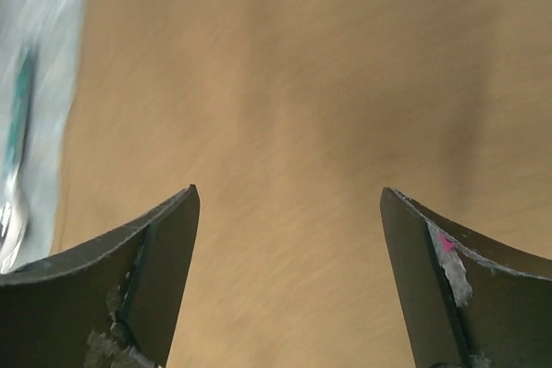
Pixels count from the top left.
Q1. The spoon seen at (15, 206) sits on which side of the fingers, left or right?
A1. Left.

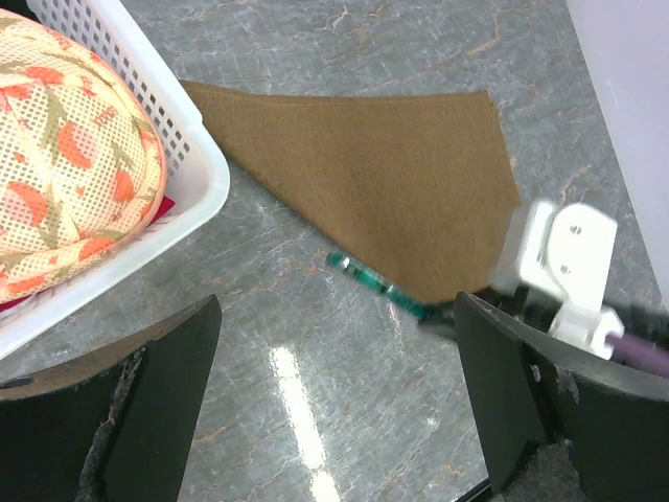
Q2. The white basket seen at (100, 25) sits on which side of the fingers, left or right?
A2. Left.

